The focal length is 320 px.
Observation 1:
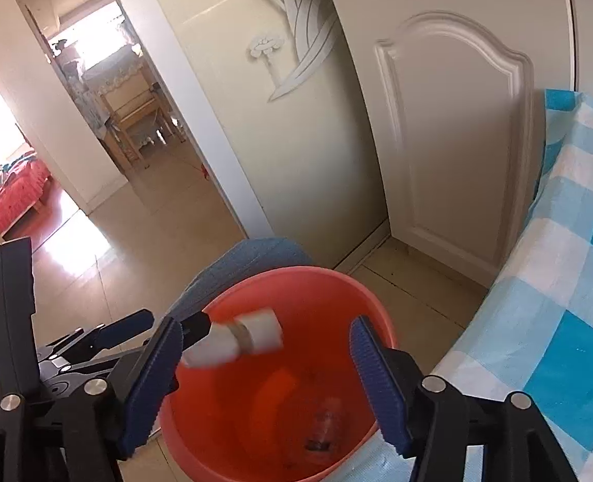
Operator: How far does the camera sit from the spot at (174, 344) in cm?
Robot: Around 10.3 centimetres.
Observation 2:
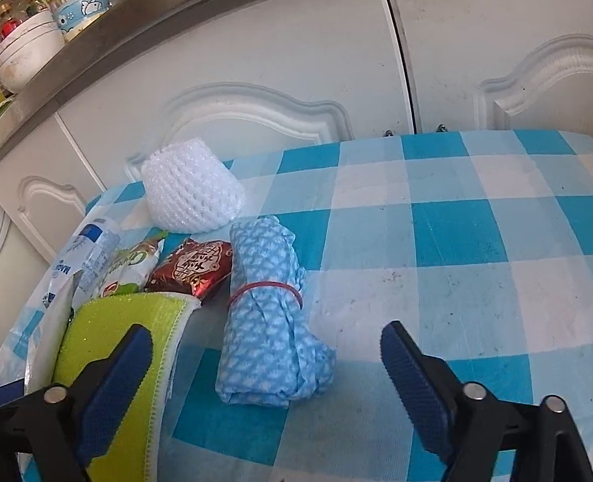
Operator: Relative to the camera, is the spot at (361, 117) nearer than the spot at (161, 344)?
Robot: No.
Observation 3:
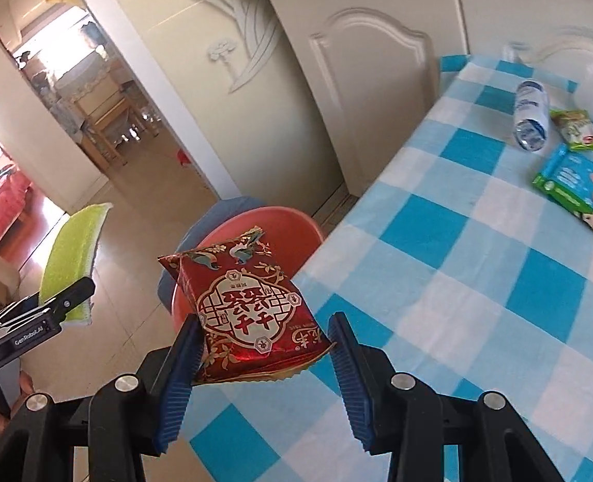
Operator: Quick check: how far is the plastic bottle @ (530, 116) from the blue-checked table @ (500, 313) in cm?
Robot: Around 18.7 centimetres.
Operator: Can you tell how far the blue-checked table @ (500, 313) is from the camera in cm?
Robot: Around 17.9 centimetres.
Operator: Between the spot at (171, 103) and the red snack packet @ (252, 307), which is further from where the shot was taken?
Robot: The spot at (171, 103).
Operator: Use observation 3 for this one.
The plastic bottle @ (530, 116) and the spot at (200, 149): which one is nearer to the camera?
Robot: The plastic bottle @ (530, 116).
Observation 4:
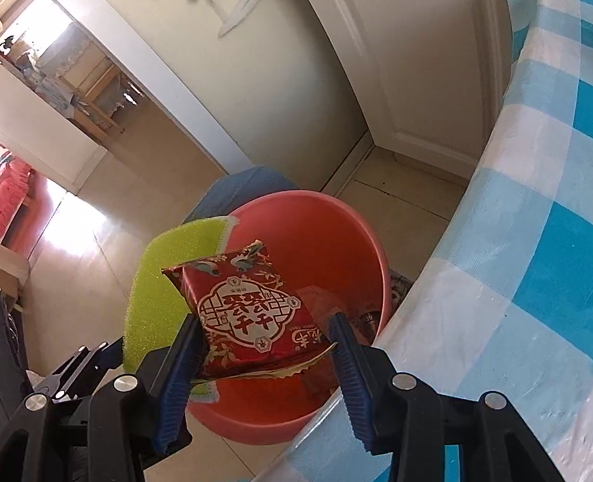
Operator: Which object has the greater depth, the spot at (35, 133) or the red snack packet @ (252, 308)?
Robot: The spot at (35, 133).
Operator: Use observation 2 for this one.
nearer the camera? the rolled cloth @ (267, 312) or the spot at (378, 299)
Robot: The rolled cloth @ (267, 312).
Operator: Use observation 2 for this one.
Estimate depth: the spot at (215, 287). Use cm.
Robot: Around 19.8 centimetres.
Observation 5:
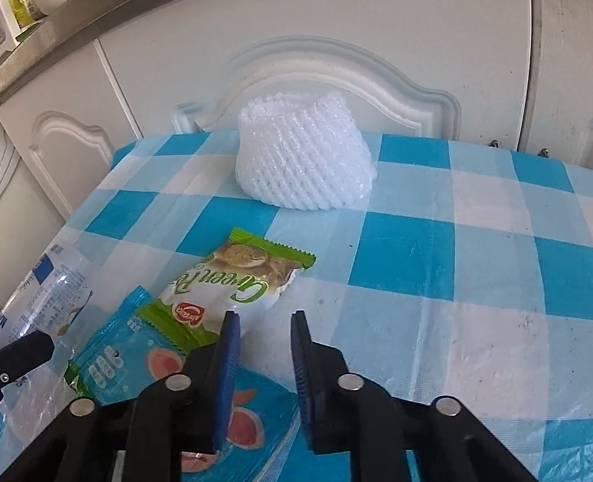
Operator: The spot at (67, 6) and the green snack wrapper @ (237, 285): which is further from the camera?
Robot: The spot at (67, 6).
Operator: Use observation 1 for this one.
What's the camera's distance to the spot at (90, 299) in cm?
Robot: Around 131.6 centimetres.
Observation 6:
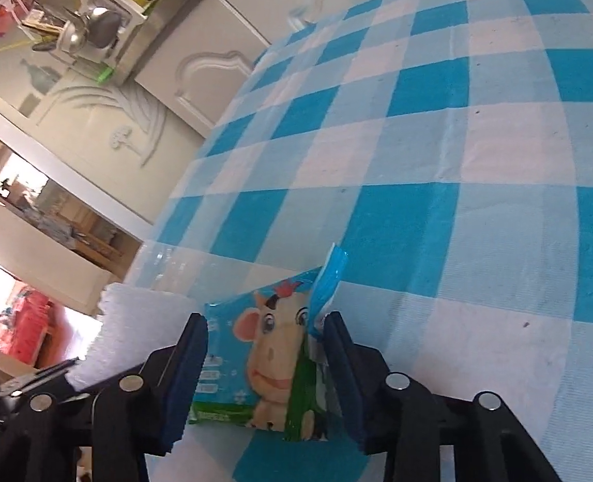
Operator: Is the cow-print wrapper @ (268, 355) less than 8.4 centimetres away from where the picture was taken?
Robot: No.
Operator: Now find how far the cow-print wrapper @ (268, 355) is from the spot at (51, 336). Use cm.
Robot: Around 449.2 centimetres.
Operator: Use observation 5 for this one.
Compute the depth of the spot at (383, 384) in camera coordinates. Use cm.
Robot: Around 12.5 centimetres.
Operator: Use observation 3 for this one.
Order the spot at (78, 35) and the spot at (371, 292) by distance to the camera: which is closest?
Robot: The spot at (371, 292).
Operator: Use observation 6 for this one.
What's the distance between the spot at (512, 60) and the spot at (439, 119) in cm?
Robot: Around 7.4 centimetres.
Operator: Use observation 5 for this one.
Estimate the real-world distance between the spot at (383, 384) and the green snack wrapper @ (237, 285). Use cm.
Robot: Around 8.1 centimetres.
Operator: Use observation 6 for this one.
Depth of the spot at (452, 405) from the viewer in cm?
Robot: Around 7.3 centimetres.
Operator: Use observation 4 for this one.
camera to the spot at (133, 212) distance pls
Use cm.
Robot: Around 144.8 centimetres.
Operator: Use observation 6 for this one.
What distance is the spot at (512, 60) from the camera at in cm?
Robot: Around 14.2 centimetres.
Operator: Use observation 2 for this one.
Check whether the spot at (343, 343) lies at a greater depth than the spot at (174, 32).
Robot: No.
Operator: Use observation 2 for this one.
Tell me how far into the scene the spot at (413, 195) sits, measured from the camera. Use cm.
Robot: Around 21.2 centimetres.
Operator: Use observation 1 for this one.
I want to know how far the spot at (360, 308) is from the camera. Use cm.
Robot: Around 28.3 centimetres.
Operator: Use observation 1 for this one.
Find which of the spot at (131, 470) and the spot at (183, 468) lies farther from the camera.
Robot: The spot at (131, 470).
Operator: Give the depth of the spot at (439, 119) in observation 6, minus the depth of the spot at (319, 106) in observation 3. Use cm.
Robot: -59.1 centimetres.
